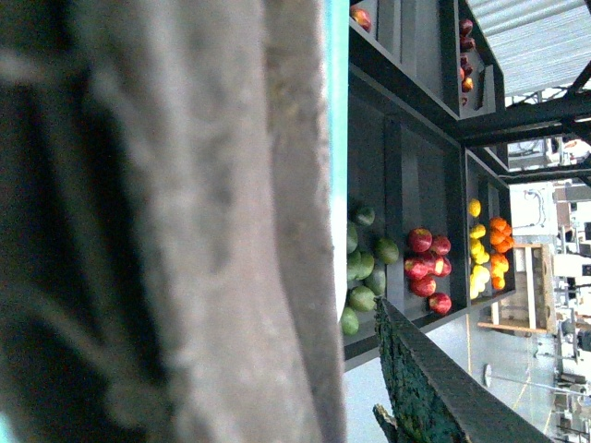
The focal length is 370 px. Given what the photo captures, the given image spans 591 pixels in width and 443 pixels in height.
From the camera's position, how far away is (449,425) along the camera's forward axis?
2.41 inches

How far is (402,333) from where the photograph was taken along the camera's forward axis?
84 millimetres

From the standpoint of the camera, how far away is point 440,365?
2.83 inches

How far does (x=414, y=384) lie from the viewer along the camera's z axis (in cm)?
7.4

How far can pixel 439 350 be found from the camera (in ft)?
0.255
